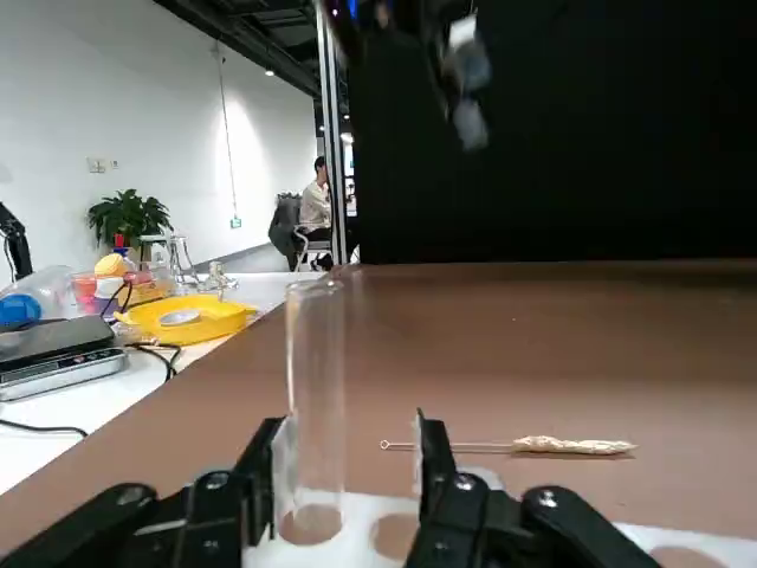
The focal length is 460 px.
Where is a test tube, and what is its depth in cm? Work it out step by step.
Location: (314, 302)
Edge pixels: (289, 408), (343, 408)
Apparent size = 343 - 289 = 54 px
Actual size: about 1.9 cm
Distance = focal length * actual size / apparent size = 460 * 1.9 / 54 = 16.2 cm
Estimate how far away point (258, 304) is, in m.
0.894
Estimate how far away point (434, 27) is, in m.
0.381
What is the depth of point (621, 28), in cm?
107.2
